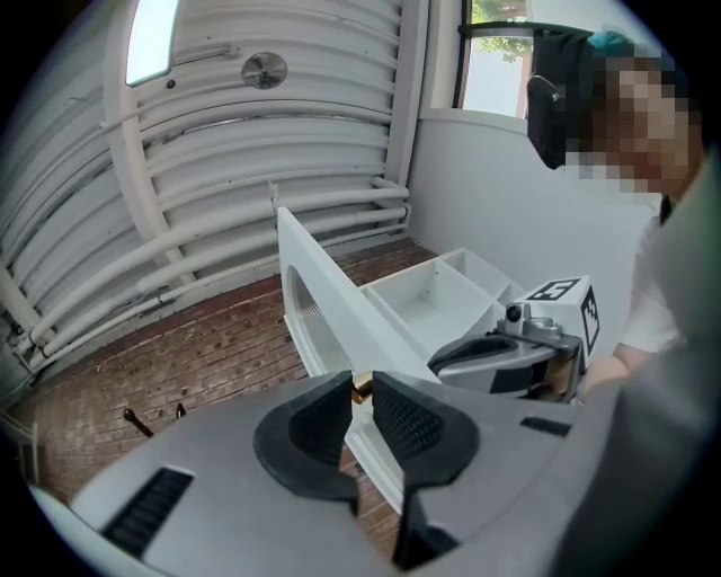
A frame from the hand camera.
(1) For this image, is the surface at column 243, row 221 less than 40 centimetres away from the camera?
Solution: no
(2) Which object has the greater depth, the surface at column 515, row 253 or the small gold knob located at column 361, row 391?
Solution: the surface at column 515, row 253
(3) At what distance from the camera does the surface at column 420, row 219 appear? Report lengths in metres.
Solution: 1.449 metres
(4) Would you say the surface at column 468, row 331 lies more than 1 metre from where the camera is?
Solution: no
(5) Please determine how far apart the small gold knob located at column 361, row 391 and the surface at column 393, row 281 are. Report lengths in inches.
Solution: 23.3 inches
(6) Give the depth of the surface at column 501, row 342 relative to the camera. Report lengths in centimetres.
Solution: 14.0 centimetres
